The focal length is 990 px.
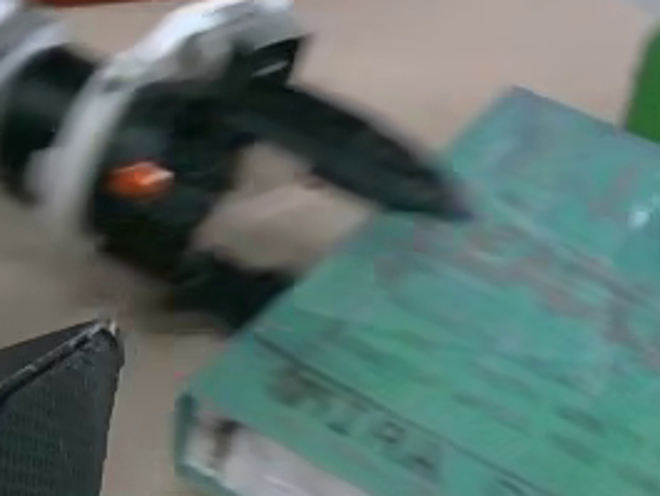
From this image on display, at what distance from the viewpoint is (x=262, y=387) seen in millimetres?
257

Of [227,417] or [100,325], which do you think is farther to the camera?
[227,417]

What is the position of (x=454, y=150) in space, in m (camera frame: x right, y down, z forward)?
(0.046, -0.036, 0.363)

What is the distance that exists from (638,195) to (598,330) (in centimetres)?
9.2

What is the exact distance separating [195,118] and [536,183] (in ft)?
0.42

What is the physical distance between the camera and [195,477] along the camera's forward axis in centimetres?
26.7

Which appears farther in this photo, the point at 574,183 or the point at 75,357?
the point at 574,183

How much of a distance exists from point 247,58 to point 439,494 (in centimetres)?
15.0

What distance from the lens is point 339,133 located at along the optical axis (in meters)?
0.29

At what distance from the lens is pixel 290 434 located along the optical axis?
0.25 meters

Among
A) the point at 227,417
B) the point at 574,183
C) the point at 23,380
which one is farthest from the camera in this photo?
the point at 574,183

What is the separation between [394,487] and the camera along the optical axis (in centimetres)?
24.0

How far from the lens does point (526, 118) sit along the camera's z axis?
40.0 cm

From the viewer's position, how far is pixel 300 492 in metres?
0.25

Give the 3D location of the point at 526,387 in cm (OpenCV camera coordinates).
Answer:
(5.4, 3.8, 26.9)

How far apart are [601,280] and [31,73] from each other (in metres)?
0.19

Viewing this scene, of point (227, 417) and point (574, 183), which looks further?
point (574, 183)

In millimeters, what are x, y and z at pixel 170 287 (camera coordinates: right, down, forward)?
(-51, 13, 320)

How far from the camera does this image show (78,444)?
0.309 feet

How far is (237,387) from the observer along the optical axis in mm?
255

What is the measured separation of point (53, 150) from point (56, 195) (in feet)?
0.04

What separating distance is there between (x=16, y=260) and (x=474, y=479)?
16.3cm

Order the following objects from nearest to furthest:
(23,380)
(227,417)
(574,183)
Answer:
(23,380)
(227,417)
(574,183)
